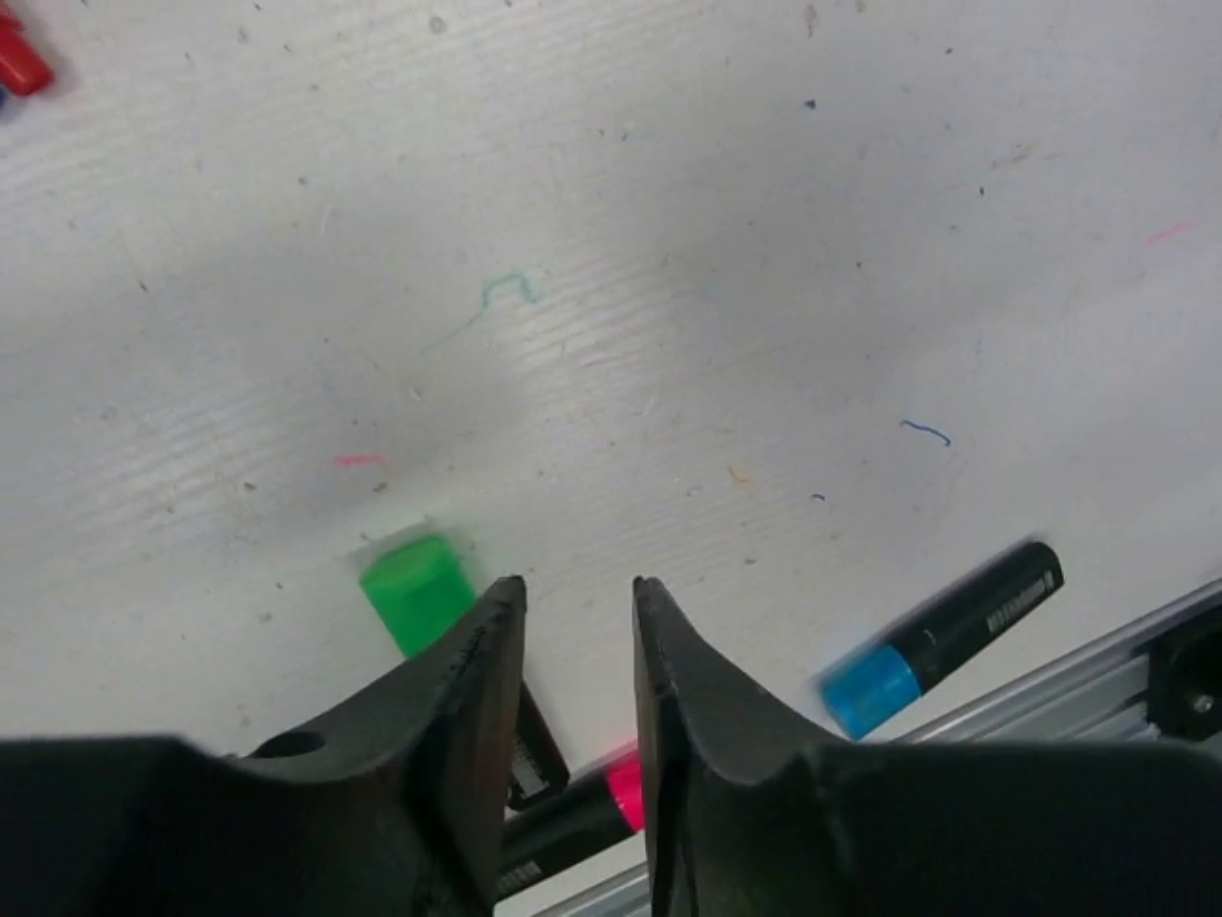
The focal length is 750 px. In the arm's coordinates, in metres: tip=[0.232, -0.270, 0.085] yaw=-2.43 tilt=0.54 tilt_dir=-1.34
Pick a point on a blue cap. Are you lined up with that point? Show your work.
Blue cap: at (867, 688)
Going straight down, the gripper lands at: (520, 456)
Gap right in the picture ≈ 0.125 m
Gap up in the picture ≈ -0.102 m
Picture right, in the arm's axes = (cos(yaw), sin(yaw)) = (cos(-2.43), sin(-2.43)) = (-0.757, -0.653)
Picture up, in the arm's axes = (-sin(yaw), cos(yaw)) = (0.653, -0.757)
Move = gap right × picture right + gap up × picture up = 0.125 × (-0.757, -0.653) + (-0.102) × (0.653, -0.757) = (-0.161, -0.004) m
Goal = tip + move = (0.232, -0.270) + (-0.161, -0.004) = (0.071, -0.274) m
Length of the move = √((-0.161)² + (-0.004)²) = 0.161 m
Lined up (within 0.02 m)? 0.161 ≥ 0.02, so no
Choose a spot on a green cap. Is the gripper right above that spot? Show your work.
Green cap: at (417, 591)
Going straight down, the gripper lands at: (520, 456)
Gap right in the picture ≈ -0.033 m
Gap up in the picture ≈ -0.034 m
Picture right, in the arm's axes = (cos(yaw), sin(yaw)) = (cos(-2.43), sin(-2.43)) = (-0.757, -0.653)
Picture up, in the arm's axes = (-sin(yaw), cos(yaw)) = (0.653, -0.757)
Move = gap right × picture right + gap up × picture up = -0.033 × (-0.757, -0.653) + (-0.034) × (0.653, -0.757) = (0.003, 0.047) m
Goal = tip + move = (0.232, -0.270) + (0.003, 0.047) = (0.235, -0.223) m
Length of the move = √(0.003² + 0.047²) = 0.047 m
Lined up (within 0.02 m)? 0.047 ≥ 0.02, so no
